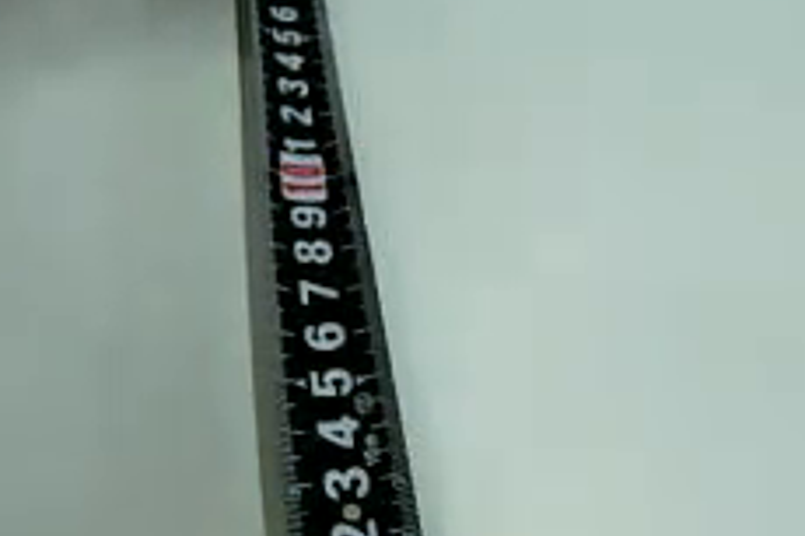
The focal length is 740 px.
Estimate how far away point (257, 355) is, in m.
0.155
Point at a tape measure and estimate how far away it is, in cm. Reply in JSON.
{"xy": [330, 380], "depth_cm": 13.9}
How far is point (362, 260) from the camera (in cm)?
15.6
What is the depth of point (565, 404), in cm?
14.9
